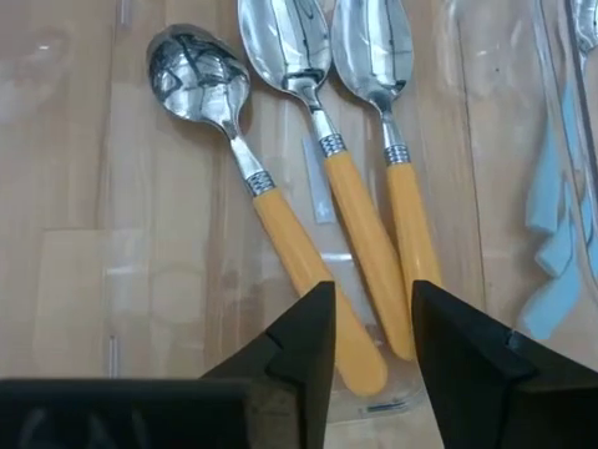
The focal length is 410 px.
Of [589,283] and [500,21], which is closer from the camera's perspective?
[589,283]

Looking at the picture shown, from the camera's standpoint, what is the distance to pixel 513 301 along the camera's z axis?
0.182m

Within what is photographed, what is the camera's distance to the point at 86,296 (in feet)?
0.583

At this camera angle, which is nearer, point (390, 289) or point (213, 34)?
point (390, 289)

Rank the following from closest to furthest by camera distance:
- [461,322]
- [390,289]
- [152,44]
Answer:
[461,322], [390,289], [152,44]

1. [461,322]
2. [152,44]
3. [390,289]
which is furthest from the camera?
[152,44]

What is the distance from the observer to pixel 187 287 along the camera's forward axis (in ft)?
0.590

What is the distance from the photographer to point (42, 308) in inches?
6.94

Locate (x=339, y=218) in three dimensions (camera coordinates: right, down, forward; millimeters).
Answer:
(19, -3, 188)

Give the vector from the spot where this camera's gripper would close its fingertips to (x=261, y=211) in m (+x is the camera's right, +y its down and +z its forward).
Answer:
(-0.036, -0.025, 0.069)

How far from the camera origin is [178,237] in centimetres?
18.4

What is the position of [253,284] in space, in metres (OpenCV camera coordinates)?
(-0.020, 0.027, 0.181)

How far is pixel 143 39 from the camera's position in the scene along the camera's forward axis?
203 mm

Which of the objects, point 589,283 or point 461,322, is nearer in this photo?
point 461,322

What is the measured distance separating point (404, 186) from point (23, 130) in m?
0.173

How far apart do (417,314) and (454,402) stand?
0.078ft

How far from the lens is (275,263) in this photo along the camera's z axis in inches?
7.19

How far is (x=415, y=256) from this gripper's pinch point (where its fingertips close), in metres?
0.074

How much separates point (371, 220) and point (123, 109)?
12.6cm

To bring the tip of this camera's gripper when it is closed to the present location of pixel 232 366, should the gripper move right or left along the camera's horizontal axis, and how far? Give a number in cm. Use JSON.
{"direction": "left", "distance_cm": 3.0}

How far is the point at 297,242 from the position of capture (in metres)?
0.173

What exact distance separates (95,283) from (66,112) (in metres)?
0.080

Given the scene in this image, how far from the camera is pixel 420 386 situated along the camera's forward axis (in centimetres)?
17.3

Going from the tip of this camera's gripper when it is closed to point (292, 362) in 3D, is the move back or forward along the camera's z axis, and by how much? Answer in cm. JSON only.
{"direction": "back", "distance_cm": 4.5}

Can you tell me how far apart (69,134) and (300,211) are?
0.111m

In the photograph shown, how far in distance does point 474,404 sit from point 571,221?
6.27 inches

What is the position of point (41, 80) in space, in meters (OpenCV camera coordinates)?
(-0.118, -0.066, 0.196)
